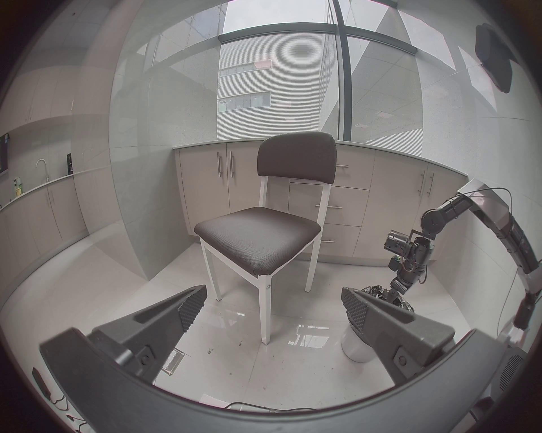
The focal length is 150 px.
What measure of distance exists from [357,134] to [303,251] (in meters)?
0.997

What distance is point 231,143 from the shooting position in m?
0.755

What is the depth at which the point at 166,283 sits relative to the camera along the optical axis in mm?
735

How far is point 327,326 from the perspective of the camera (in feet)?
1.809

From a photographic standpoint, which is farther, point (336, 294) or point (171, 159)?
point (171, 159)

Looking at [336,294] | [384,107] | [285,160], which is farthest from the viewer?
[384,107]

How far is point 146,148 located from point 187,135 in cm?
38.0

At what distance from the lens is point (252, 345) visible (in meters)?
0.478

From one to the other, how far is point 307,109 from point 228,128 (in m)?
0.773

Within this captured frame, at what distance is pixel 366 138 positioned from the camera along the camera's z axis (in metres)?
0.957

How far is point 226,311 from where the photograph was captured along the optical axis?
0.630 metres

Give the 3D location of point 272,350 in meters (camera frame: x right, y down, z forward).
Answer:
(0.007, 0.546, 0.461)

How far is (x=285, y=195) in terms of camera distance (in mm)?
821

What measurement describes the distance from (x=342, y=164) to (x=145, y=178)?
1093 millimetres

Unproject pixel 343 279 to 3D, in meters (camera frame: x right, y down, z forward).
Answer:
(0.463, 0.405, 0.834)

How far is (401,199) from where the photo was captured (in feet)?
2.198

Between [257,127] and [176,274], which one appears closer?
[176,274]

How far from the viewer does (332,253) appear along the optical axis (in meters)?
0.896

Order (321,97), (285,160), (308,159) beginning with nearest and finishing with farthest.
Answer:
(308,159)
(285,160)
(321,97)

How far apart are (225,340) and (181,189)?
0.968 m

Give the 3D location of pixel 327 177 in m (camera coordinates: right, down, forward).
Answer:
(0.210, -0.147, 0.521)

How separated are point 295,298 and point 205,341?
490 mm

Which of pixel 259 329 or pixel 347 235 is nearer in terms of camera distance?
pixel 259 329
